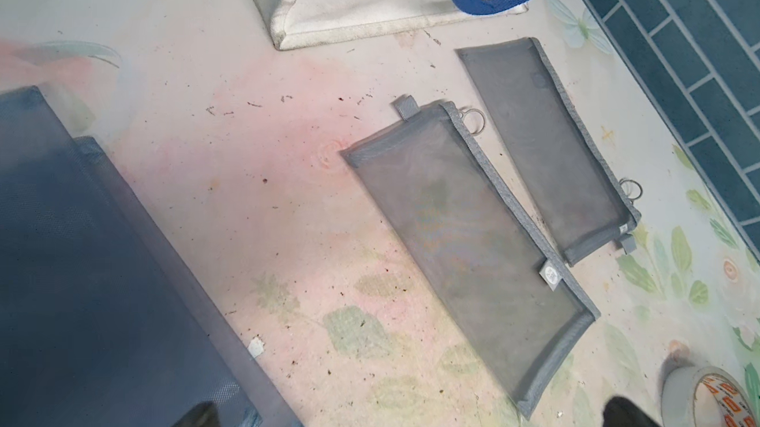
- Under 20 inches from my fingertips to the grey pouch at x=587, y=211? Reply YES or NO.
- YES
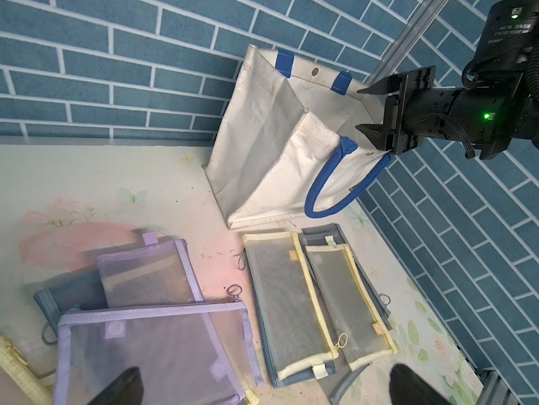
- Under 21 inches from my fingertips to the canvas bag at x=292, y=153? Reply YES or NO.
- YES
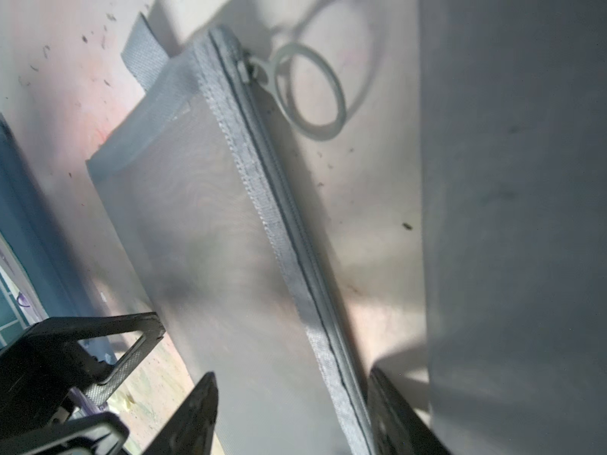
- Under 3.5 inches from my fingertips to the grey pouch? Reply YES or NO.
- YES
